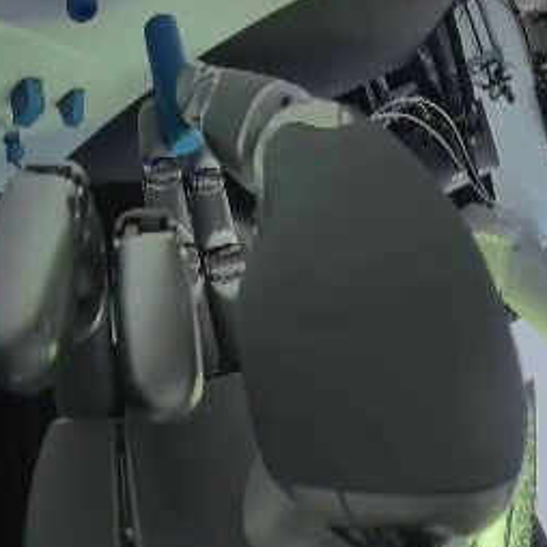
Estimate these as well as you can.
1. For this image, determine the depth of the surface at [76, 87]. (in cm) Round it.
16 cm.
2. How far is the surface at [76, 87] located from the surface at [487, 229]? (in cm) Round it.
55 cm.
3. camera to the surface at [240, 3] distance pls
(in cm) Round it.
16 cm.
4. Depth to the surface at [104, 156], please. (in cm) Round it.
31 cm.
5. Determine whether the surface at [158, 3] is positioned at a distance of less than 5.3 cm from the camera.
No.
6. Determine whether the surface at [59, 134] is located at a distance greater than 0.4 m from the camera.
No.
